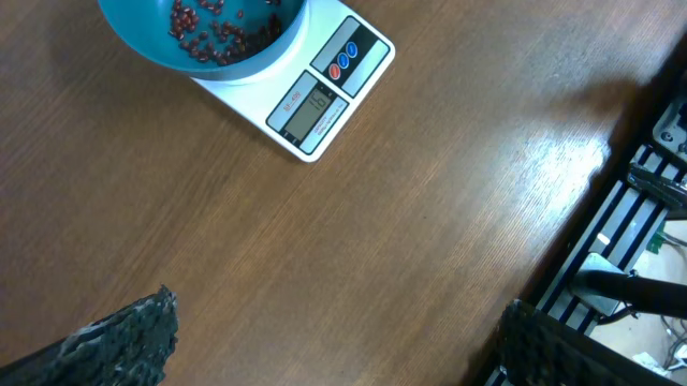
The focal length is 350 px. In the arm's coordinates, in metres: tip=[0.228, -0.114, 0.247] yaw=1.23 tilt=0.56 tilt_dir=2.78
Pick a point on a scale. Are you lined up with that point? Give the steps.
Scale: pixel (298, 100)
Going straight down, the gripper lands at: (339, 254)
Gap right in the image ≈ -0.043 m
Gap up in the image ≈ 0.151 m
Image right, in the arm's axes = (cos(yaw), sin(yaw)) = (cos(1.23), sin(1.23)) = (0.334, 0.942)
Image up, in the arm's axes = (-sin(yaw), cos(yaw)) = (-0.942, 0.334)
Move = gap right × image right + gap up × image up = -0.043 × (0.334, 0.942) + 0.151 × (-0.942, 0.334) = (-0.157, 0.010) m
New position = tip + move = (0.228, -0.114) + (-0.157, 0.010) = (0.071, -0.104) m
Length of the move = √((-0.157)² + 0.010²) = 0.157 m
Lined up (within 0.02 m)? 0.157 ≥ 0.02, so no
